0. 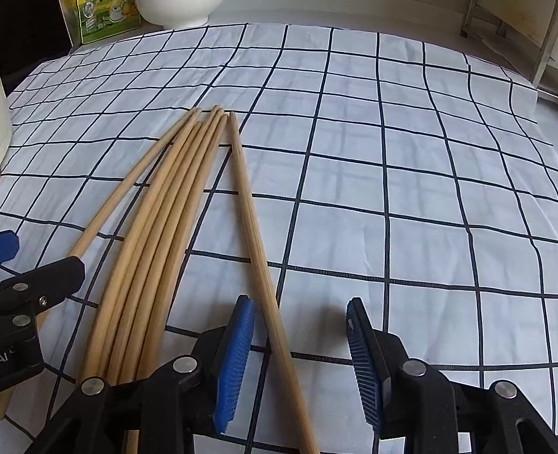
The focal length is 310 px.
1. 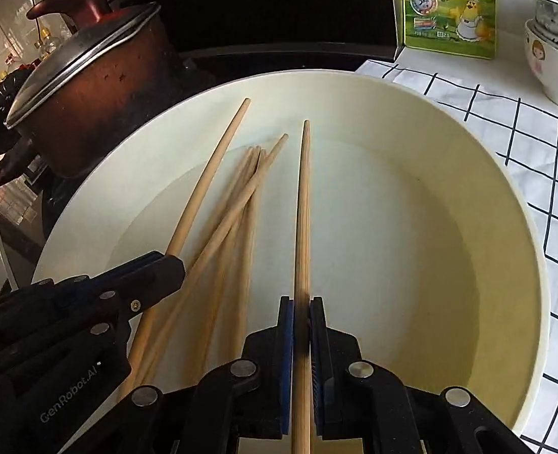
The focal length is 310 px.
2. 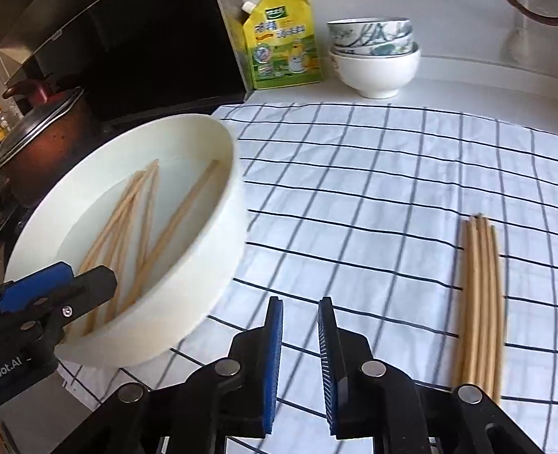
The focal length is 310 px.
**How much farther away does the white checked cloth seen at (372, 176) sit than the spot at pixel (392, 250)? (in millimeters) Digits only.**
64

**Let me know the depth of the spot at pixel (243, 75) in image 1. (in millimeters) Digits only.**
412

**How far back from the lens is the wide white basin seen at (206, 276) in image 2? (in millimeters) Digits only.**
203

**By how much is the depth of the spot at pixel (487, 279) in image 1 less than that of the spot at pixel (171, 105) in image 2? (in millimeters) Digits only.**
457

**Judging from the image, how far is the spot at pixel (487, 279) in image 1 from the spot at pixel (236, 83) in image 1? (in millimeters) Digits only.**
207

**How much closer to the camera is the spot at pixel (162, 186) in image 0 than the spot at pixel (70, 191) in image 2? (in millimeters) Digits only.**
176

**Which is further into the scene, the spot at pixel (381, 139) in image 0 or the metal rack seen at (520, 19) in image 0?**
metal rack seen at (520, 19) in image 0

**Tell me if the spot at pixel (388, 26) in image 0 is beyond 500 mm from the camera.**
no

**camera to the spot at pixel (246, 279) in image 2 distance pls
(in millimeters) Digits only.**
259

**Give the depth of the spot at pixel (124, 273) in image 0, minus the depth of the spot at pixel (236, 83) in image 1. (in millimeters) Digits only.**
-77

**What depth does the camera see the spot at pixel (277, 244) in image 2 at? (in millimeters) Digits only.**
276

